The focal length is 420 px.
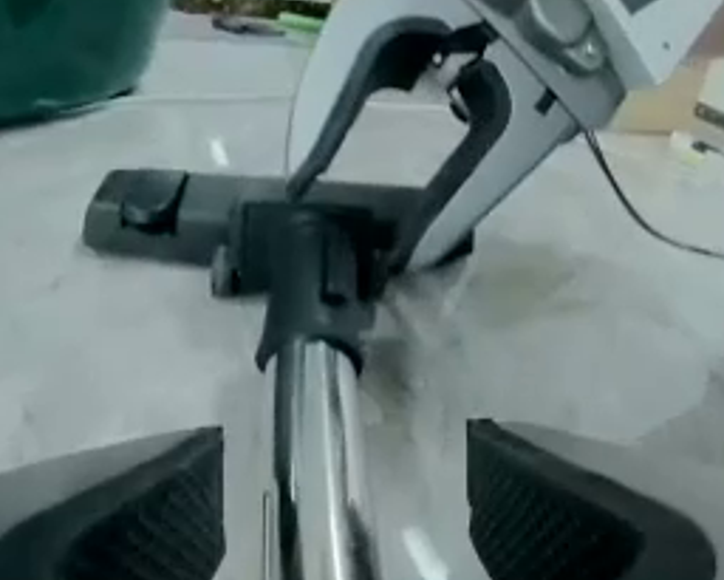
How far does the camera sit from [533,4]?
13.5 cm

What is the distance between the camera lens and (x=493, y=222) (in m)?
0.366

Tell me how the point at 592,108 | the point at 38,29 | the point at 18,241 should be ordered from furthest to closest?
the point at 38,29
the point at 18,241
the point at 592,108

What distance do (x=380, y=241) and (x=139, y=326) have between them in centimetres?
13.3

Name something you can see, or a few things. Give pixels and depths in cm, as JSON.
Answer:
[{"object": "nozzle", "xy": [142, 213], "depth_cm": 22.7}]

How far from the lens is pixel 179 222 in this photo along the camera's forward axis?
234 mm

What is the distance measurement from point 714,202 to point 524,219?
0.473 metres

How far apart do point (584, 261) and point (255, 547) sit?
0.320m

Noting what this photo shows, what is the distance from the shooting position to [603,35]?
5.32 inches

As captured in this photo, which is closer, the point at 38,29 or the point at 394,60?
the point at 394,60

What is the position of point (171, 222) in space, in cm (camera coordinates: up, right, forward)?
(3.8, -11.3, 23.7)

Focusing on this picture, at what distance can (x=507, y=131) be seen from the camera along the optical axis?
15.9 cm

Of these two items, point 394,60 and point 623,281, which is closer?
point 394,60

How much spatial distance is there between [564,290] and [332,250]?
199 millimetres

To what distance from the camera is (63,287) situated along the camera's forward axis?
21.4cm

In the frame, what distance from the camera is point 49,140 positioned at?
343mm

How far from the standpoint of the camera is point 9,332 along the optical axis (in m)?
0.182

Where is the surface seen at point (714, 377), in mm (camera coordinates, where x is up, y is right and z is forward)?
(-69, 240, 250)
